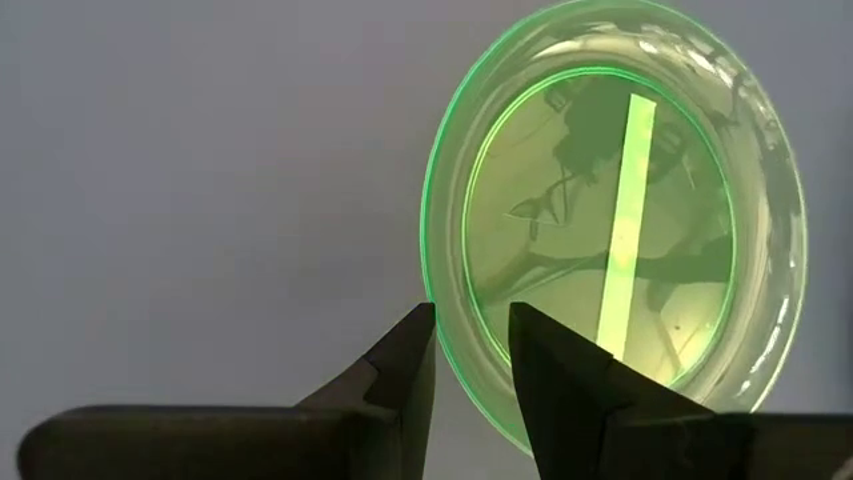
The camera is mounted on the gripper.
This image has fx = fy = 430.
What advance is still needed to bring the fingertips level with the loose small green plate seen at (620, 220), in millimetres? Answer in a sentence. Measured along the approach axis, the fingertips are short of the loose small green plate seen at (620, 220) by 48 millimetres.
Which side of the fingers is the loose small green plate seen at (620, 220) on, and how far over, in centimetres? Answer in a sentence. For the fingers to line up with the loose small green plate seen at (620, 220), the hand should shift 5.6 centimetres right.
